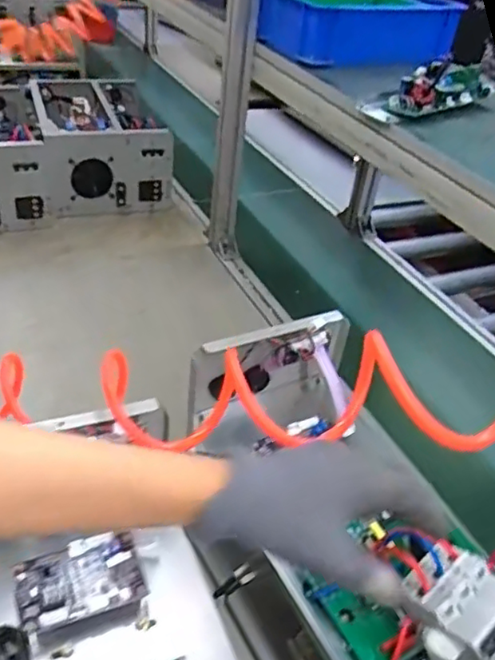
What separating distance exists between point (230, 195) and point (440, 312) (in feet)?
1.619

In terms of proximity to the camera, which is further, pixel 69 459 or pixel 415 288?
pixel 415 288

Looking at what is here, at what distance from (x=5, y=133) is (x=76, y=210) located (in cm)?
20.3

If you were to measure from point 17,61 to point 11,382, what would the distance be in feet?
4.085

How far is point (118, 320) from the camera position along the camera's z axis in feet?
3.547

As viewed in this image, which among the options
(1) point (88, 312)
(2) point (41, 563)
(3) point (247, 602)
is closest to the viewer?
(2) point (41, 563)

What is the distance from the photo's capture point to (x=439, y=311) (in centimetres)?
127.7

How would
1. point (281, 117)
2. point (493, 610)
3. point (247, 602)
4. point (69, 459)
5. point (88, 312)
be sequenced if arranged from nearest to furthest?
point (69, 459) → point (493, 610) → point (247, 602) → point (88, 312) → point (281, 117)

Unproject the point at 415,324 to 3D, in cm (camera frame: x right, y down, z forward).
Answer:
(35.0, -1.2, 128.6)

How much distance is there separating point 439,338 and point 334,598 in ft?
2.886

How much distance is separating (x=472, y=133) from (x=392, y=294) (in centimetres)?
54.6

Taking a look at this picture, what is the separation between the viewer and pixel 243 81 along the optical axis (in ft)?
3.594

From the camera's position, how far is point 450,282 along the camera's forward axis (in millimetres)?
1340

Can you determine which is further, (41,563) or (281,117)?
(281,117)

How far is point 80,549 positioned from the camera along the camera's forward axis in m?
0.485

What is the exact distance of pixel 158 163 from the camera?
1.307 metres

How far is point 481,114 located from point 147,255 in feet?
2.226

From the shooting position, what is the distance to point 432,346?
1.284 m

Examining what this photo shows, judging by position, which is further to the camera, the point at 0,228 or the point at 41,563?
the point at 0,228

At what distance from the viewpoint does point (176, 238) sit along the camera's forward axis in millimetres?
1320

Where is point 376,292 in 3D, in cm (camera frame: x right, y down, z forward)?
(26.9, -7.9, 128.9)

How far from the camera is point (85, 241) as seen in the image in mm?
1240

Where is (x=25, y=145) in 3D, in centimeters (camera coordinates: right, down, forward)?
(-42.4, -35.1, 116.5)
